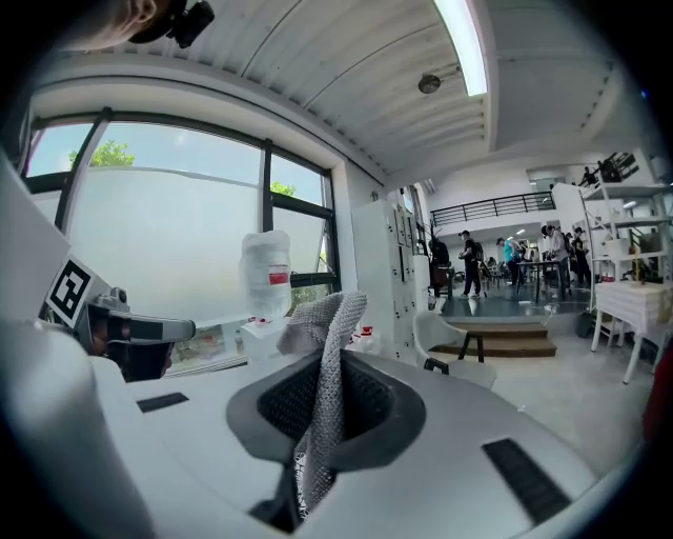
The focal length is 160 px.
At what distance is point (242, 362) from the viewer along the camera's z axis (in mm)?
1377
